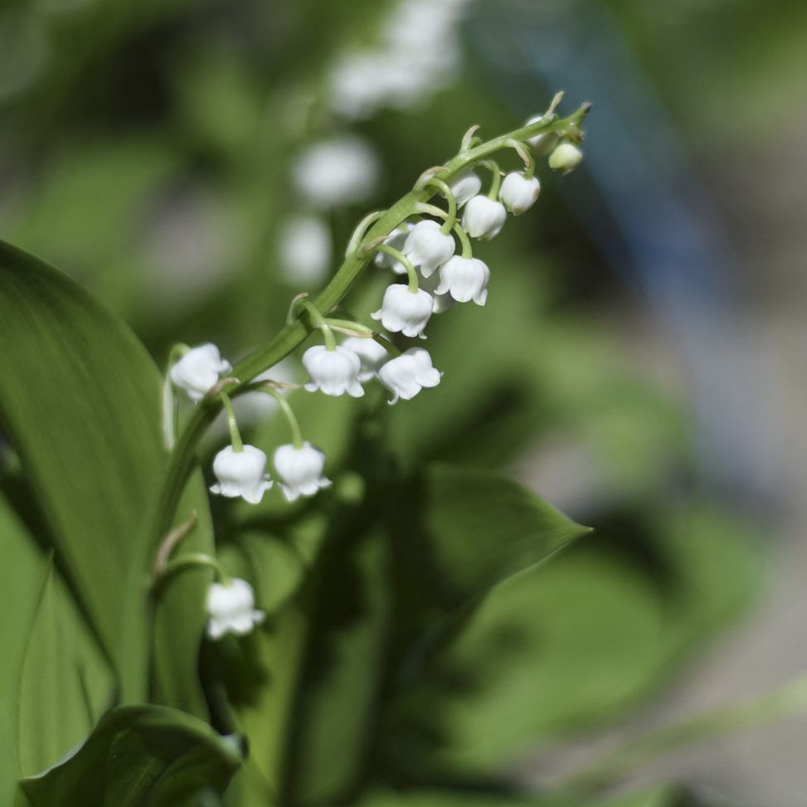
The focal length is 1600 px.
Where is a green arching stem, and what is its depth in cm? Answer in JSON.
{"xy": [264, 364], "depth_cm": 18.9}
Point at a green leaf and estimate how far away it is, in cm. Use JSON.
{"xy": [402, 606], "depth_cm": 23.6}
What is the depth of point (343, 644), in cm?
22.6
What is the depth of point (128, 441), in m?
0.209
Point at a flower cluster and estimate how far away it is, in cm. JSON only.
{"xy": [355, 342], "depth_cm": 19.7}
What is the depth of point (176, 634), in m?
0.213
